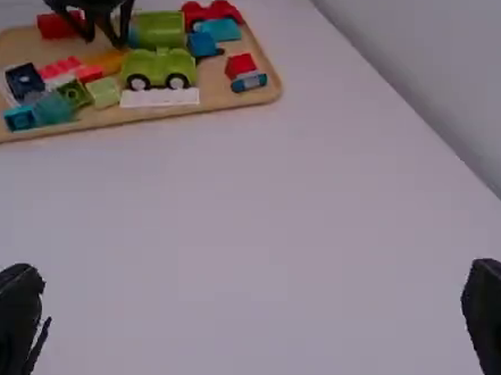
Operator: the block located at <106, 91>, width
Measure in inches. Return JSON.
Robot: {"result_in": 1.3}
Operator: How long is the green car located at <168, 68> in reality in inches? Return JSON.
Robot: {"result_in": 3.7}
